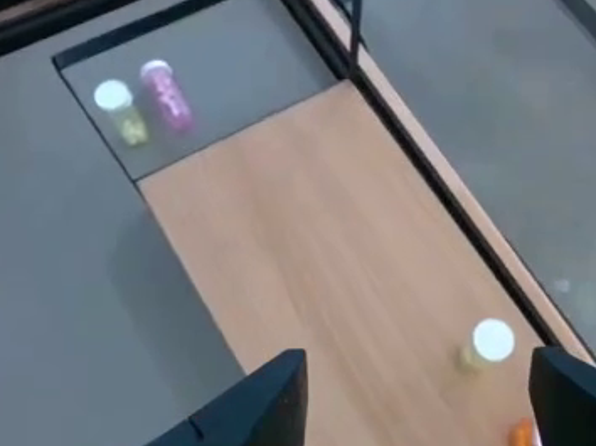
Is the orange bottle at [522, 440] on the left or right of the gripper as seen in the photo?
right
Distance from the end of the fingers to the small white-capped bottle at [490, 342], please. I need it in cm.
24.1
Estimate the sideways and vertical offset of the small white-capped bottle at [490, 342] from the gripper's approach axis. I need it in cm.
5.8 to the right, then 9.8 down
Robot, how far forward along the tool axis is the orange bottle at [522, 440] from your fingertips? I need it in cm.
22.0
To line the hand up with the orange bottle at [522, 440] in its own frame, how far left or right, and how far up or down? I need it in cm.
8.6 to the right, then 17.6 down
